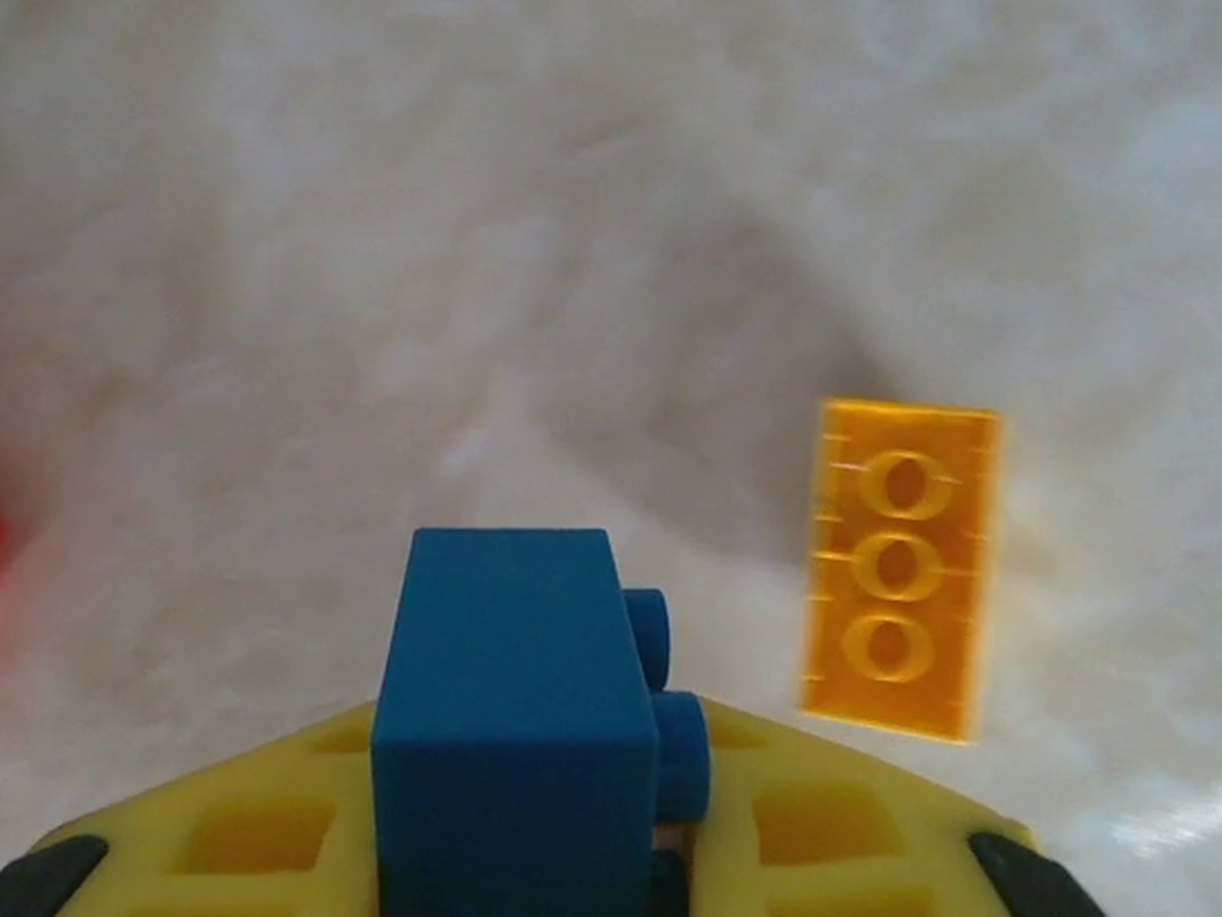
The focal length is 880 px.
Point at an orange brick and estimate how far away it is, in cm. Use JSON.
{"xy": [904, 469], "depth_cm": 17.2}
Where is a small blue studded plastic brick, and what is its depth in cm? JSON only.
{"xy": [534, 753], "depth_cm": 5.9}
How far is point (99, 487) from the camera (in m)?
0.268
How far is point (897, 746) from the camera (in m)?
0.190
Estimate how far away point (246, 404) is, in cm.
24.9
